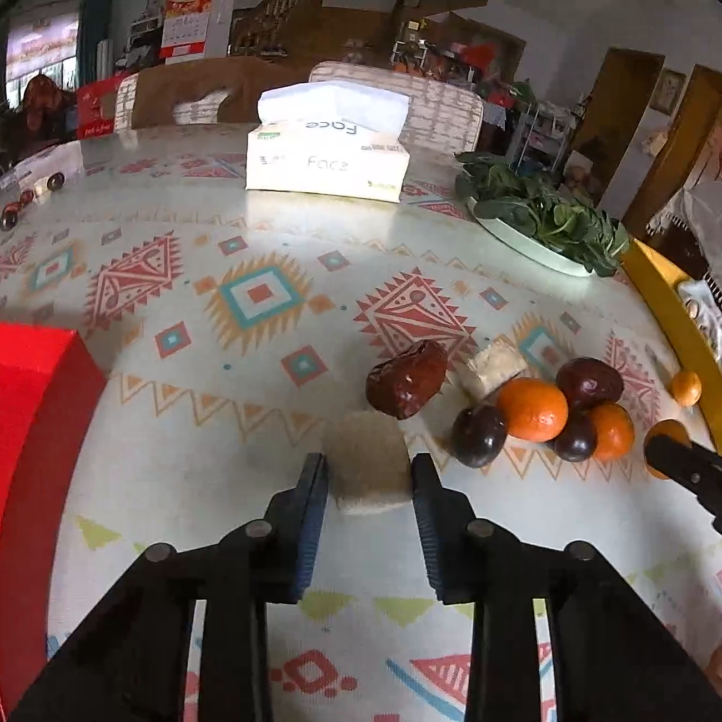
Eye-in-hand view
In the wrist camera's frame, what's the left/right, up/down and forward/back translation from the pale beige chunk located at [369, 470] to the wrinkly red date located at [407, 379]? I need it in millimeters. No need to be exact. Use signs: + is right and up and forward.
15, 31, 21

Is the wrinkly red date narrow enough to fit between gripper fingers opened all the way to 60 mm? True or false?
true

